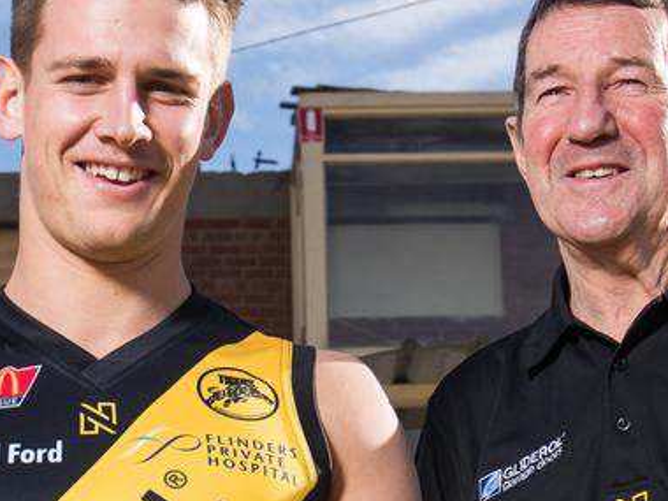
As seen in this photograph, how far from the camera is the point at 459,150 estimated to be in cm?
948

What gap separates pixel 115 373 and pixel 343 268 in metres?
7.32

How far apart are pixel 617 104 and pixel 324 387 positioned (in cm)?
78

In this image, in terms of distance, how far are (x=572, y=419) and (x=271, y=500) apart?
66cm

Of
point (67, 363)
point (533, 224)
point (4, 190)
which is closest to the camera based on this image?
point (67, 363)

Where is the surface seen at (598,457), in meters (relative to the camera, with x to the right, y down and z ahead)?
(0.44, 0.34, 2.32)

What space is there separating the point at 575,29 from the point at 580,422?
707 mm

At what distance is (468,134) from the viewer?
376 inches

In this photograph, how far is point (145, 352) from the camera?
84.4 inches

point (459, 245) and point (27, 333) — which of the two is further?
point (459, 245)

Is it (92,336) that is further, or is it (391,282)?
(391,282)

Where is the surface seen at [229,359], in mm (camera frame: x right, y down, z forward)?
(-160, 167, 2156)

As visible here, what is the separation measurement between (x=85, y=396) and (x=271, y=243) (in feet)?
31.9

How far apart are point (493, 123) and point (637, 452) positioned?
24.3 feet

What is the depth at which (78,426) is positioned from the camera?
2.03 meters

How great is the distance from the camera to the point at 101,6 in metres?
2.13

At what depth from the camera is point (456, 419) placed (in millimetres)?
2632

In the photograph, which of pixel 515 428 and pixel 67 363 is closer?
pixel 67 363

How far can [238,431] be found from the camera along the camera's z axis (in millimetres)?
2050

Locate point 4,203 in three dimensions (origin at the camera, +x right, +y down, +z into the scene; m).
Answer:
(-2.84, -0.41, 12.17)

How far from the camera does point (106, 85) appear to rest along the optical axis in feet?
6.92

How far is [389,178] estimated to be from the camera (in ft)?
31.0

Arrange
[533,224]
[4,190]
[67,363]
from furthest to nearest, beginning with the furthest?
[4,190], [533,224], [67,363]
